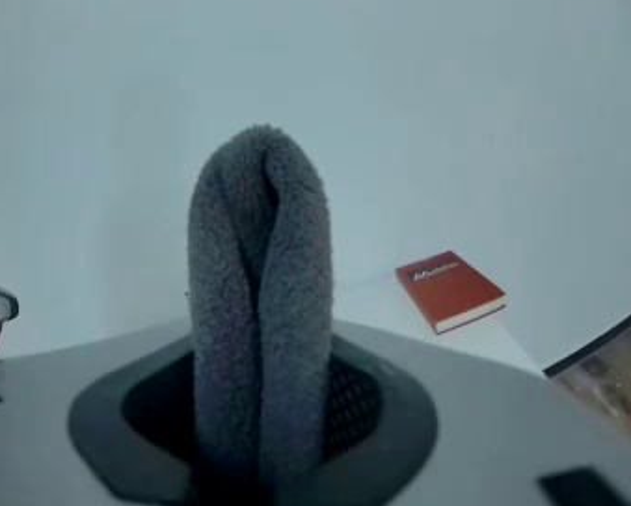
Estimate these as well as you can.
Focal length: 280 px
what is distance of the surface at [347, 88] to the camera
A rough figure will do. Its depth is about 0.64m.
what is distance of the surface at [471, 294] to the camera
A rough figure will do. Its depth is about 0.62m.
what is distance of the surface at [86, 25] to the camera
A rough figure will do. Its depth is about 0.50m.
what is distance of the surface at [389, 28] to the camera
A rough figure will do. Its depth is about 0.58m.
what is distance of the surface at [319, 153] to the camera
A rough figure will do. Its depth is about 0.71m.
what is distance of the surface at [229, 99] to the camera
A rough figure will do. Its depth is about 0.64m.
